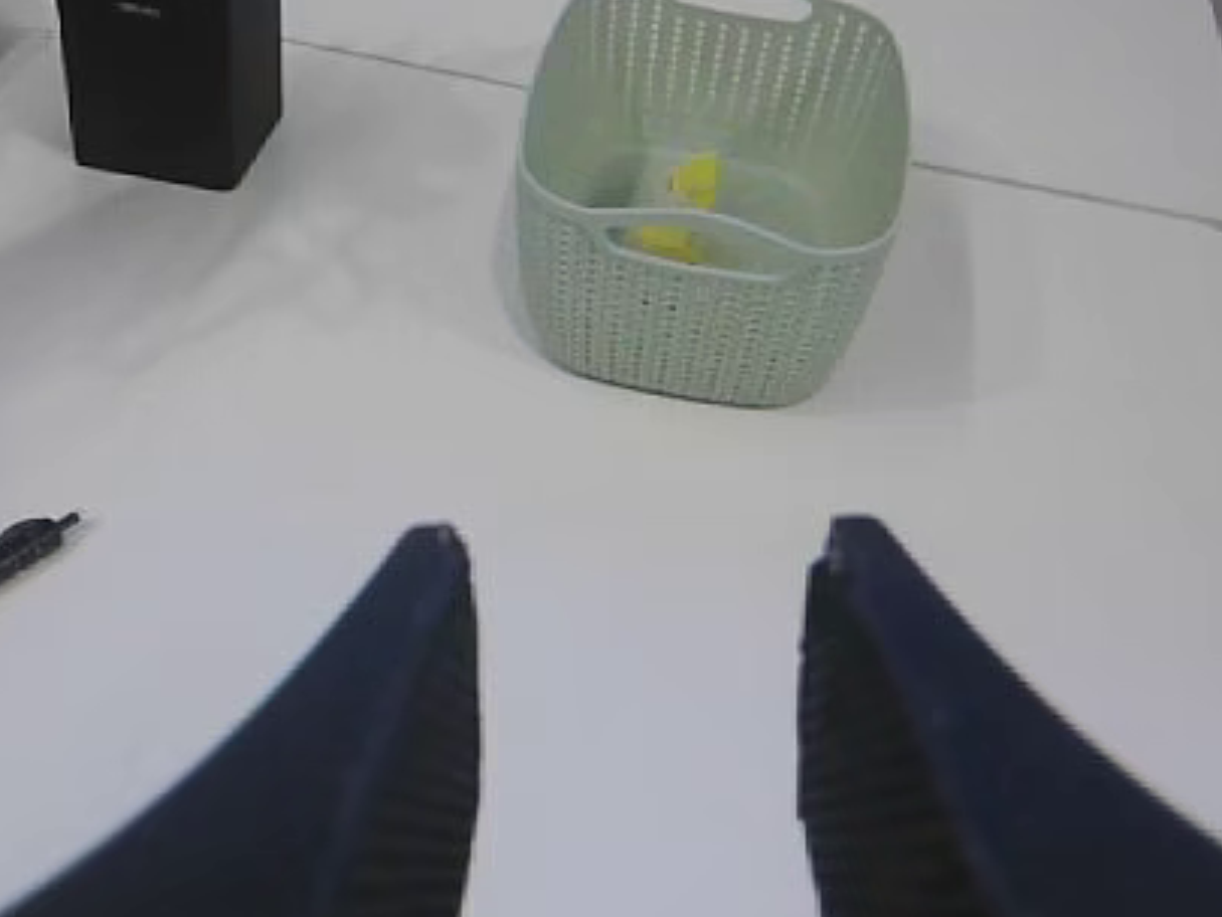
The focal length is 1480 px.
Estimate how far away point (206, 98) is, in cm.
64.4
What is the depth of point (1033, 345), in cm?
65.6
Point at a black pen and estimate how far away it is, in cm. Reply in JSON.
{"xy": [34, 538], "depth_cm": 49.6}
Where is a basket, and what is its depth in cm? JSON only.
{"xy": [653, 82], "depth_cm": 72.0}
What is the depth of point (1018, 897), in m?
0.07
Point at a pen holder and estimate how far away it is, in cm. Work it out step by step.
Position in the image: (170, 52)
Endpoints: (66, 50), (280, 46)
Span in pixels = sqrt((280 - 66)^2 + (50 - 46)^2) = 214 px
Physical span: about 9.2 cm
Distance from the camera = focal length * physical span / span in pixels = 1480 * 9.2 / 214 = 63.6 cm
